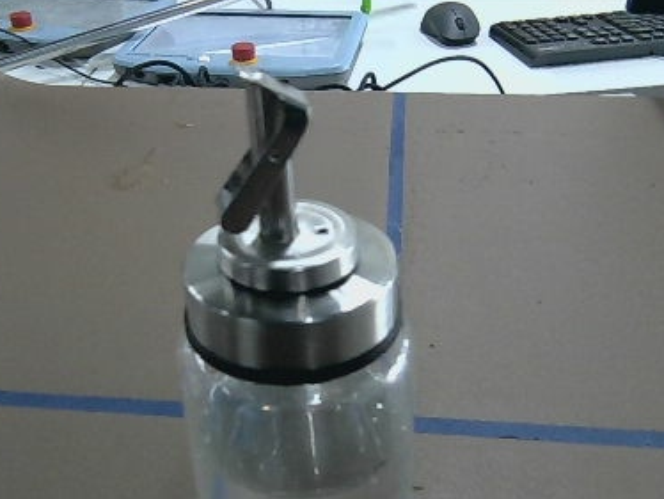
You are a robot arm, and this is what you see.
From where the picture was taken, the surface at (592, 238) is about 52 centimeters away.
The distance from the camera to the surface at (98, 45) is 105 centimeters.
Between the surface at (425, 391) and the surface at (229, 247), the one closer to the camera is the surface at (229, 247).
